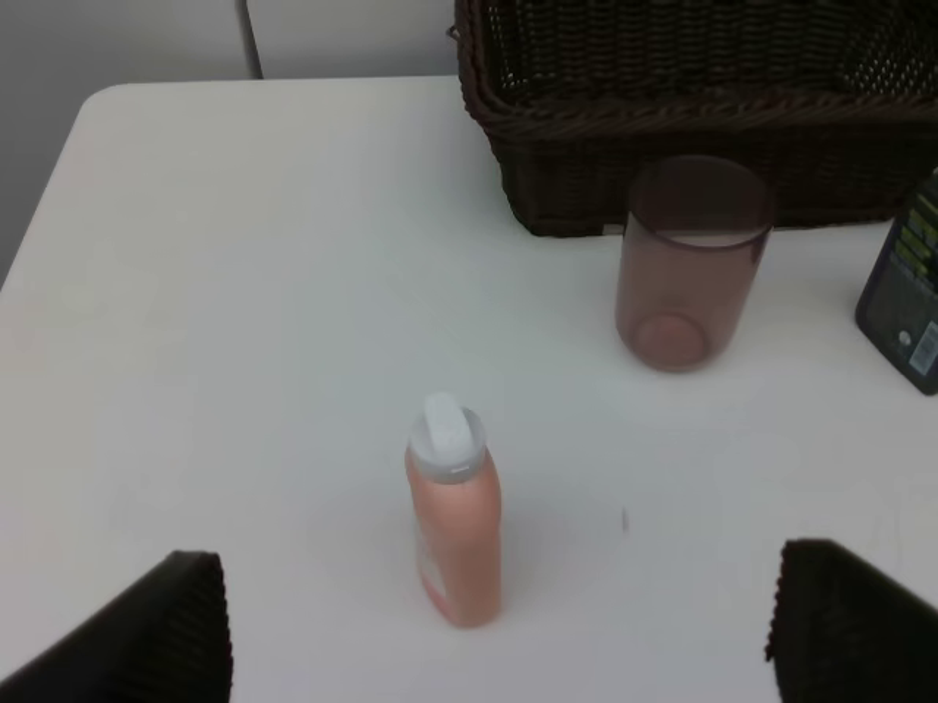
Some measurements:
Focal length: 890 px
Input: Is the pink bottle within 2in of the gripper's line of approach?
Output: No.
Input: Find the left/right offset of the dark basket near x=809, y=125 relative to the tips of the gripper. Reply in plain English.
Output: Something like 6.6in right.
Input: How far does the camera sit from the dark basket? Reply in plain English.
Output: It's 18.0in away.
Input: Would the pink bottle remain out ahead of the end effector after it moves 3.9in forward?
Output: Yes.
